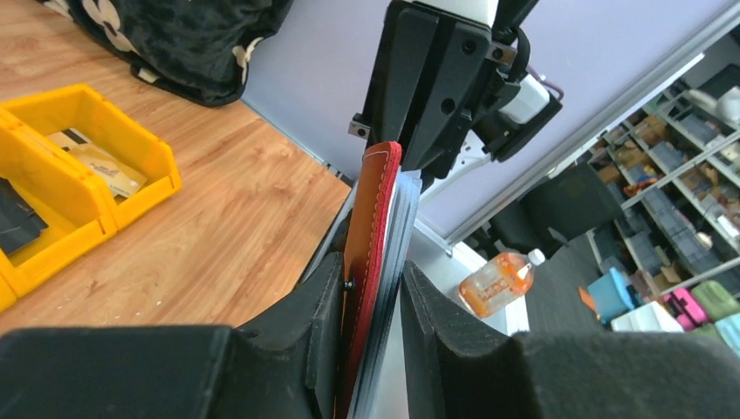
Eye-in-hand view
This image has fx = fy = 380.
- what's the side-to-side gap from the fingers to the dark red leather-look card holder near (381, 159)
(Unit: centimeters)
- right by 0.2 cm
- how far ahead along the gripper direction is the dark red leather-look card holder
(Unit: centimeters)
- 1.4 cm
